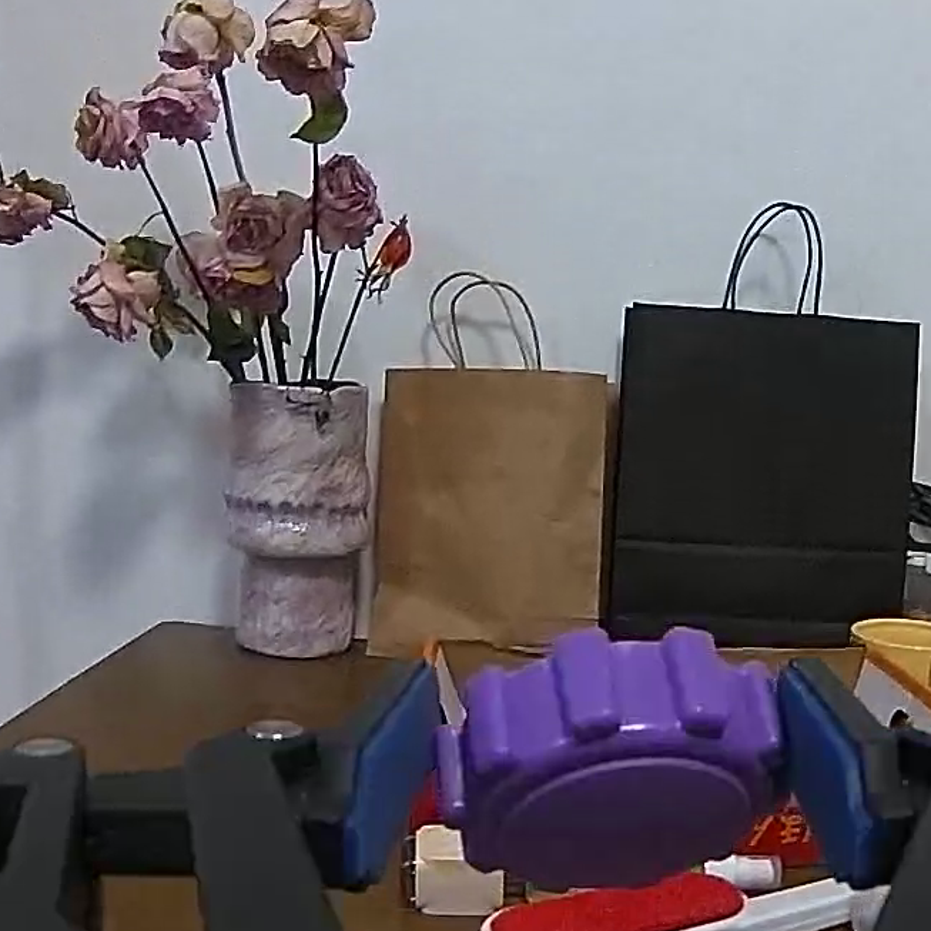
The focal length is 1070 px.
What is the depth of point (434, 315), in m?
0.992
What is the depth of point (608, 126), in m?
0.985
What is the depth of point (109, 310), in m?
0.765
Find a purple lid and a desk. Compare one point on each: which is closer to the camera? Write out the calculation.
Purple lid: pixel (619, 779), depth ≈ 12.8 cm
Desk: pixel (106, 726), depth ≈ 67.0 cm
Depths: 12.8 < 67.0
Closer to the camera: purple lid
